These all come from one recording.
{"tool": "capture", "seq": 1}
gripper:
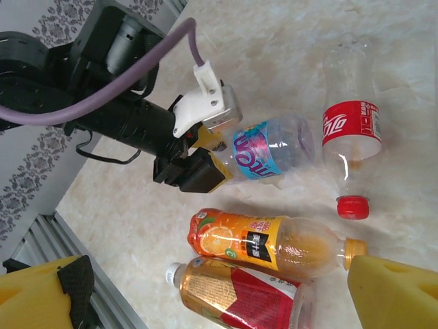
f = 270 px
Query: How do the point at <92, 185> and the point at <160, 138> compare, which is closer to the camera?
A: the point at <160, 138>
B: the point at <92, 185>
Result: A
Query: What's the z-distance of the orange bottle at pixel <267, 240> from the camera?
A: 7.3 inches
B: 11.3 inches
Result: B
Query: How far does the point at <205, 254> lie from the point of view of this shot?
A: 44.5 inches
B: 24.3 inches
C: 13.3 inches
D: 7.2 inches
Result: C
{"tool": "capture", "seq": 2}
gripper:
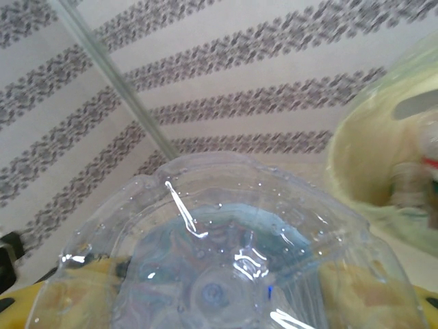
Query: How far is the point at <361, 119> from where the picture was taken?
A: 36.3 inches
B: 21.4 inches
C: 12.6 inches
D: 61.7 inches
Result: C
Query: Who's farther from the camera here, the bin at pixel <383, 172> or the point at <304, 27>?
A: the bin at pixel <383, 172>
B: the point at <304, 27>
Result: B
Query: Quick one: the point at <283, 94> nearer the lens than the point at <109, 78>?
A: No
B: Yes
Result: B
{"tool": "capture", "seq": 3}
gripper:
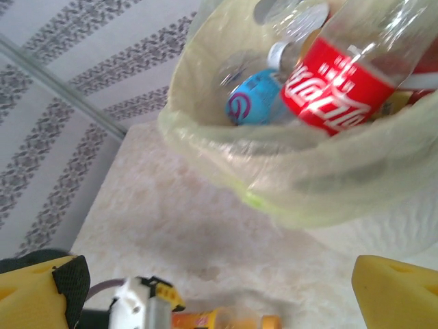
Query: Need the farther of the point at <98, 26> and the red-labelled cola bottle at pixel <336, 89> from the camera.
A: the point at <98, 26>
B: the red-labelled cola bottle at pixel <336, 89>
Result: A
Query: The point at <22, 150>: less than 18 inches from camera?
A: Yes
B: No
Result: B
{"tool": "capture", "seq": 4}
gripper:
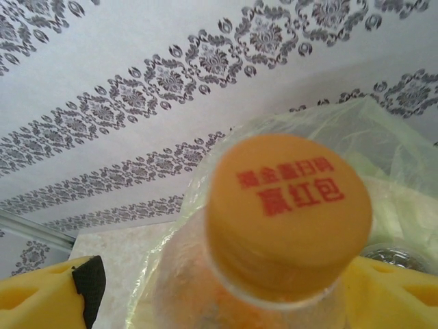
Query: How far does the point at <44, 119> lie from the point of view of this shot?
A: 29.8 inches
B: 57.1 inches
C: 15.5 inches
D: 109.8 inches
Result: C
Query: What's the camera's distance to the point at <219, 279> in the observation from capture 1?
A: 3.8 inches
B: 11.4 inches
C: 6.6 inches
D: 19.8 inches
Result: B
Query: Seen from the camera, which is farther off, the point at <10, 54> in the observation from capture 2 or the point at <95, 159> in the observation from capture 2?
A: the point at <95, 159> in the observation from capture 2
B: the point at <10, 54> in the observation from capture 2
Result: A
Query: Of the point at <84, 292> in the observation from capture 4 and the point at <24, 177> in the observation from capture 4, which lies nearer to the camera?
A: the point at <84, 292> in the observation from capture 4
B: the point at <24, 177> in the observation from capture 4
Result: A
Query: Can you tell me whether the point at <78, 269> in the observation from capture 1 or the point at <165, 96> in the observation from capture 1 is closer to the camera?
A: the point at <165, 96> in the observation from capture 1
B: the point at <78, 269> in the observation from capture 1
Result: B
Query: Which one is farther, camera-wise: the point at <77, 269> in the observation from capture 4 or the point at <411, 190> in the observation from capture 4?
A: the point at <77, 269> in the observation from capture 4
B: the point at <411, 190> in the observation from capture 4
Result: B
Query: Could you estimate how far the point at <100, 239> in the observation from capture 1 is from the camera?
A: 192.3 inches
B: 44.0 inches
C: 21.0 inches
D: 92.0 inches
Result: C
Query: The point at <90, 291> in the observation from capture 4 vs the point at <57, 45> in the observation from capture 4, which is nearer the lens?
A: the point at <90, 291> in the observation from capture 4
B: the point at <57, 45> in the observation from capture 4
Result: A
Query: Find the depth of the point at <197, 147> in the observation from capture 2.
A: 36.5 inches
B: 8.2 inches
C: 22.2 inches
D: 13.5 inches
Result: A
